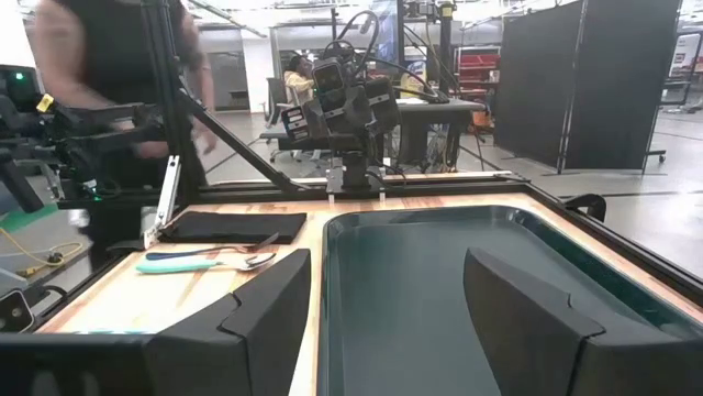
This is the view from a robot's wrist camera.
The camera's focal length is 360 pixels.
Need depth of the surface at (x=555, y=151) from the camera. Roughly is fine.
3.76m
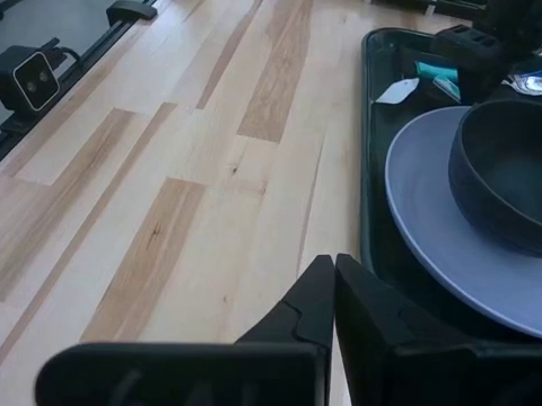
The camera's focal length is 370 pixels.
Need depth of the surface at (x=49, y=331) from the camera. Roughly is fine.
0.25m
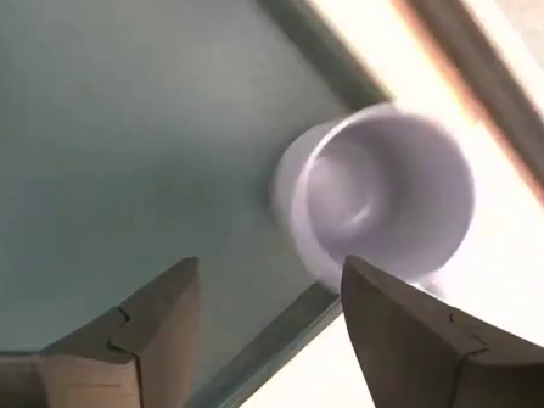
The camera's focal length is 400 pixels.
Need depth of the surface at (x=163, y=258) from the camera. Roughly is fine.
0.26m
